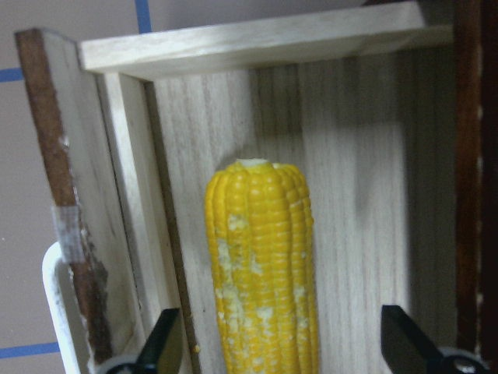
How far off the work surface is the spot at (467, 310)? roughly 208 millimeters
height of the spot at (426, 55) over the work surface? roughly 129 millimeters
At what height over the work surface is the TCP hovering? roughly 166 millimeters
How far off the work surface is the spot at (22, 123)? roughly 0 millimeters
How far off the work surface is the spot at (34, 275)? roughly 0 millimeters
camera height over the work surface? roughly 313 millimeters
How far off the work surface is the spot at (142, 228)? roughly 161 millimeters
